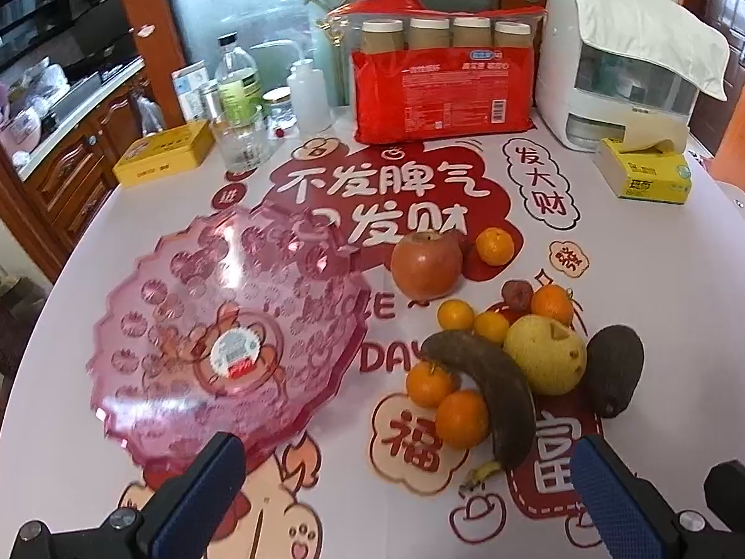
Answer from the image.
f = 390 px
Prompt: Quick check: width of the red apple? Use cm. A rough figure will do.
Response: Probably around 7 cm.

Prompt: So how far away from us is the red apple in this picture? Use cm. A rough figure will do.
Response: Depth: 35 cm.

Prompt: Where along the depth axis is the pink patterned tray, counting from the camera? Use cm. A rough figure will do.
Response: Its depth is about 37 cm.

